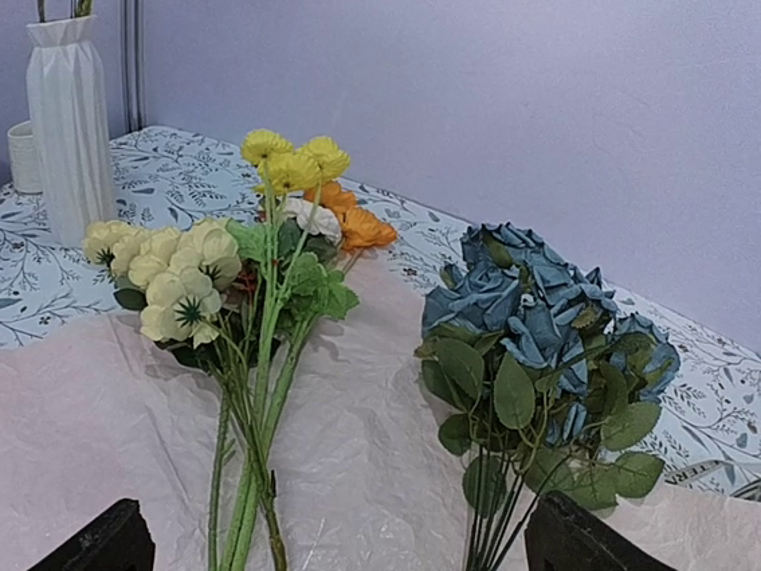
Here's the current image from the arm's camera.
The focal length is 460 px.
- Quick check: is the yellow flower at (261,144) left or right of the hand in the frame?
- Left
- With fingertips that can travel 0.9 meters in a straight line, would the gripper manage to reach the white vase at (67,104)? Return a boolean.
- True
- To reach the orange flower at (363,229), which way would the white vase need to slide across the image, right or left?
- Right
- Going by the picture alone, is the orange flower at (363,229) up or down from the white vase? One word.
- Down
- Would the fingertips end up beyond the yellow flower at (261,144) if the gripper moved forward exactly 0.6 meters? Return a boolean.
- True
